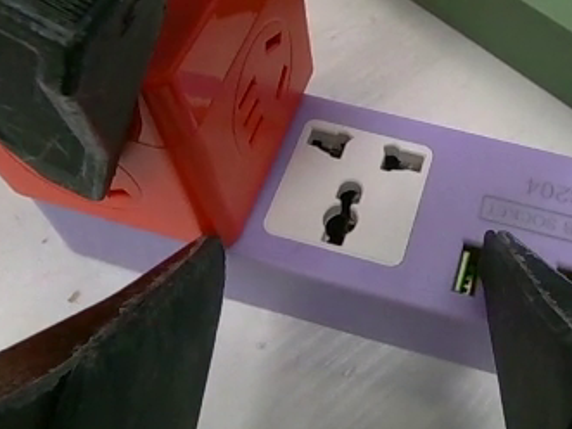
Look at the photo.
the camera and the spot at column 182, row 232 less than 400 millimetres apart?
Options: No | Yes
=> Yes
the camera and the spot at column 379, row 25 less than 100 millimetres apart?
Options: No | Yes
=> No
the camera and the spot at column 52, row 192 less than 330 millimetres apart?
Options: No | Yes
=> Yes
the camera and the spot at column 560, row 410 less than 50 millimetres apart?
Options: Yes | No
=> No
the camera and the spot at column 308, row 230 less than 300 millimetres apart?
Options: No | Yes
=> Yes
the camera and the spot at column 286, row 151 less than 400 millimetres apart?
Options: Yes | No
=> Yes
